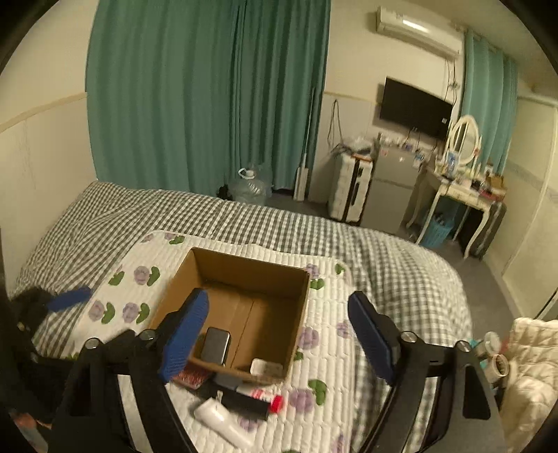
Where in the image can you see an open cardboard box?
(299, 307)

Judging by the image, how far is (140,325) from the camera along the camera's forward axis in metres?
0.343

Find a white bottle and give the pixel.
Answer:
(223, 420)

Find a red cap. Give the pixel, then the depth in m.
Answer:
(277,404), 0.255 m

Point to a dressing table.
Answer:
[464,188]

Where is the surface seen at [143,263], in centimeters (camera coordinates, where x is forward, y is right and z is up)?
(44.5, -32.7, -7.1)

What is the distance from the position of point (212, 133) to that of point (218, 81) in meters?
0.533

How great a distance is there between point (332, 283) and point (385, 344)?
40.2 cm

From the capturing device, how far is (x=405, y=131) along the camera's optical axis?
65.00 inches

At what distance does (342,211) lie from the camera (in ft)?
6.127

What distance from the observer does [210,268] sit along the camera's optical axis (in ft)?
1.346

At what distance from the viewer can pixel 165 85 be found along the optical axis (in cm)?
100.7

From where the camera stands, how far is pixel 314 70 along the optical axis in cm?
162.8

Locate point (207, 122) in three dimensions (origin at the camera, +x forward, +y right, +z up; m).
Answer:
(1.655, -0.632, 0.991)

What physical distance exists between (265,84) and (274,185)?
1139 mm

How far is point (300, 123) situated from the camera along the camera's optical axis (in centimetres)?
196.0

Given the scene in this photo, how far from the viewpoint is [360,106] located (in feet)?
5.513

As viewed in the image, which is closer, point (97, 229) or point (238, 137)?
point (97, 229)

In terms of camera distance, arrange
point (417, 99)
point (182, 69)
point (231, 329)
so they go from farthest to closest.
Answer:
point (417, 99), point (182, 69), point (231, 329)

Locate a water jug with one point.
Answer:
(249, 190)

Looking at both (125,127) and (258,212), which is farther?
(125,127)

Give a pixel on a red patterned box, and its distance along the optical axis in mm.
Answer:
[190, 376], 273 mm

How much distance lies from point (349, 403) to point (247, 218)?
1.744 ft
